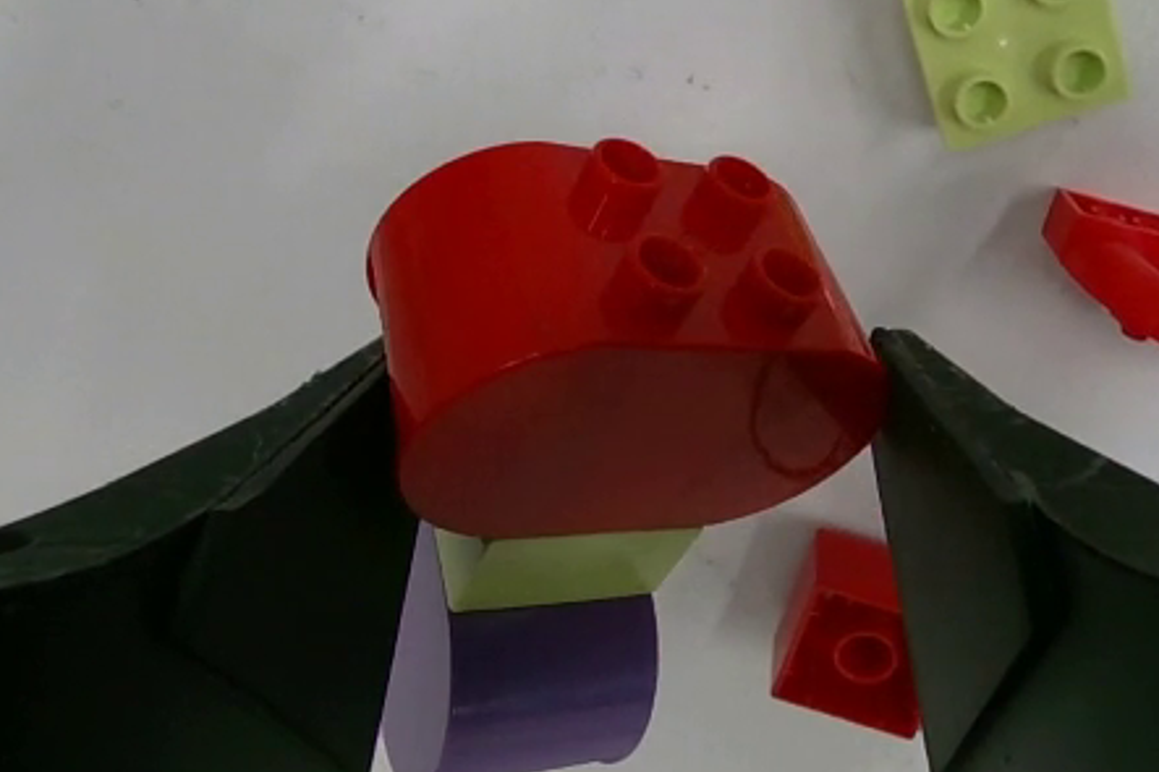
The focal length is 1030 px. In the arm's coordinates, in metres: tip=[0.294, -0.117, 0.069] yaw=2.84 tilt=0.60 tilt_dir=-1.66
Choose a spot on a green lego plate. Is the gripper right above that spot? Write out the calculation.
Green lego plate: pixel (569, 566)
Where the gripper would land: (650, 350)
Offset right in the image ≈ -0.009 m
Offset up in the image ≈ -0.027 m
Image right, in the arm's axes = (cos(yaw), sin(yaw)) = (cos(2.84), sin(2.84)) = (-0.955, 0.297)
Image up, in the arm's axes = (-sin(yaw), cos(yaw)) = (-0.297, -0.955)
Move = offset right × image right + offset up × image up = -0.009 × (-0.955, 0.297) + (-0.027) × (-0.297, -0.955) = (0.017, 0.023) m
Target = tip + move = (0.294, -0.117) + (0.017, 0.023) = (0.311, -0.094) m
Distance to move = √(0.017² + 0.023²) = 0.029 m
Lined up (within 0.02 m)? 0.029 ≥ 0.02, so no
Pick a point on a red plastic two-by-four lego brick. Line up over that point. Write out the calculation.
Red plastic two-by-four lego brick: pixel (626, 349)
Where the gripper would land: (650, 350)
Offset right in the image ≈ 0.005 m, ignoring height (the point only appears left of the landing spot because of the viewpoint)
Offset up in the image ≈ 0.017 m
Image right, in the arm's axes = (cos(yaw), sin(yaw)) = (cos(2.84), sin(2.84)) = (-0.955, 0.297)
Image up, in the arm's axes = (-sin(yaw), cos(yaw)) = (-0.297, -0.955)
Move = offset right × image right + offset up × image up = 0.005 × (-0.955, 0.297) + 0.017 × (-0.297, -0.955) = (-0.010, -0.015) m
Target = tip + move = (0.294, -0.117) + (-0.010, -0.015) = (0.284, -0.132) m
Distance to move = √((-0.010)² + (-0.015)²) = 0.018 m
Lined up to begin with (within 0.02 m)? 0.018 < 0.02, so yes
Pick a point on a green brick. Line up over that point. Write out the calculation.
Green brick: pixel (1011, 17)
Where the gripper would land: (650, 350)
Offset right in the image ≈ 0.053 m
Offset up in the image ≈ 0.045 m
Image right, in the arm's axes = (cos(yaw), sin(yaw)) = (cos(2.84), sin(2.84)) = (-0.955, 0.297)
Image up, in the arm's axes = (-sin(yaw), cos(yaw)) = (-0.297, -0.955)
Move = offset right × image right + offset up × image up = 0.053 × (-0.955, 0.297) + 0.045 × (-0.297, -0.955) = (-0.064, -0.027) m
Target = tip + move = (0.294, -0.117) + (-0.064, -0.027) = (0.230, -0.144) m
Distance to move = √((-0.064)² + (-0.027)²) = 0.069 m
Lined up to begin with (within 0.02 m)? 0.069 ≥ 0.02, so no
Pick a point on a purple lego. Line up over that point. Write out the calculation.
Purple lego: pixel (501, 694)
Where the gripper would land: (650, 350)
Offset right in the image ≈ -0.019 m
Offset up in the image ≈ -0.046 m
Image right, in the arm's axes = (cos(yaw), sin(yaw)) = (cos(2.84), sin(2.84)) = (-0.955, 0.297)
Image up, in the arm's axes = (-sin(yaw), cos(yaw)) = (-0.297, -0.955)
Move = offset right × image right + offset up × image up = -0.019 × (-0.955, 0.297) + (-0.046) × (-0.297, -0.955) = (0.032, 0.038) m
Target = tip + move = (0.294, -0.117) + (0.032, 0.038) = (0.326, -0.079) m
Distance to move = √(0.032² + 0.038²) = 0.050 m
Lined up to begin with (within 0.02 m)? 0.050 ≥ 0.02, so no
